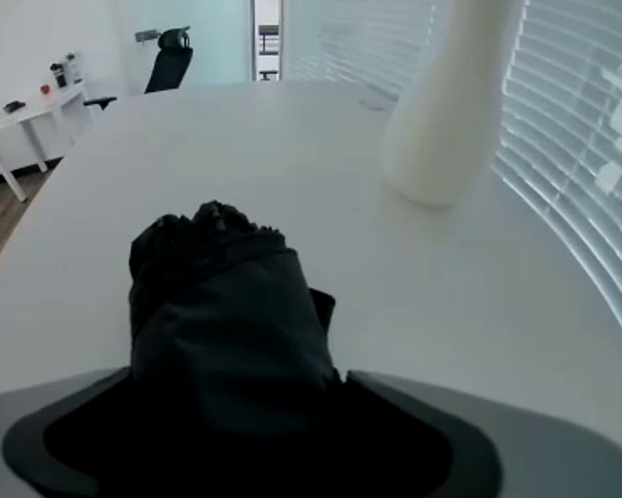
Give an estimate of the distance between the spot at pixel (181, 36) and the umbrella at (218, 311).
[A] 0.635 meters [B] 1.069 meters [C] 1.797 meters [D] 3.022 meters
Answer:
C
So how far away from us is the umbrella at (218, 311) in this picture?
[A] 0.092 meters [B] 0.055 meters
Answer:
A
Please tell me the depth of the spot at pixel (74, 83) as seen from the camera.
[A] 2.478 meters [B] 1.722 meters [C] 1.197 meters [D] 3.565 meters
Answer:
C
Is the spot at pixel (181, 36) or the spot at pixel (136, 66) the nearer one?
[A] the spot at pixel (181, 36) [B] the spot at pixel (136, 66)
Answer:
A
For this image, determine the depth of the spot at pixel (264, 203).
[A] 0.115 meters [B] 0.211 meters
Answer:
B
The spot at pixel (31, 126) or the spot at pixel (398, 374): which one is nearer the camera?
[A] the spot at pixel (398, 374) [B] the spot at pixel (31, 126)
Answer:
A
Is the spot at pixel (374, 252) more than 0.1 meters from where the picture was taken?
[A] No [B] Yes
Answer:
B
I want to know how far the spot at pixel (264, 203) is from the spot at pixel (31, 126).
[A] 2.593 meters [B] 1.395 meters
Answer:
A
